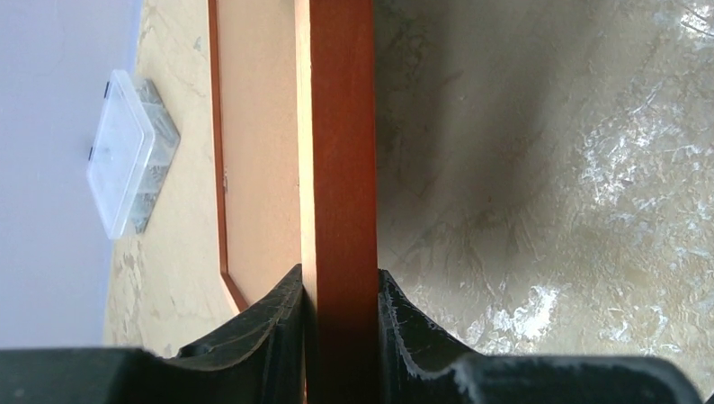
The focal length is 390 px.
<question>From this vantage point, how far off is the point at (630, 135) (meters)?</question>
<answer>0.183</answer>
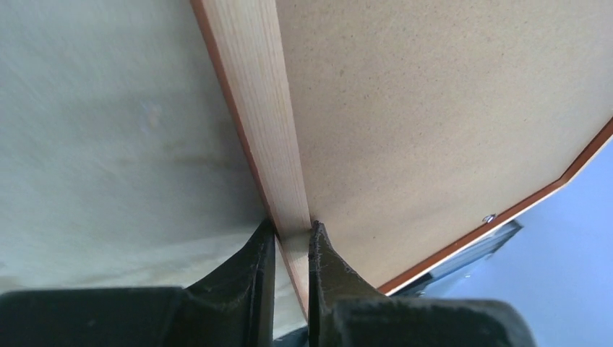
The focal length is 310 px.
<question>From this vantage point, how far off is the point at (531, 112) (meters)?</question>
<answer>0.182</answer>
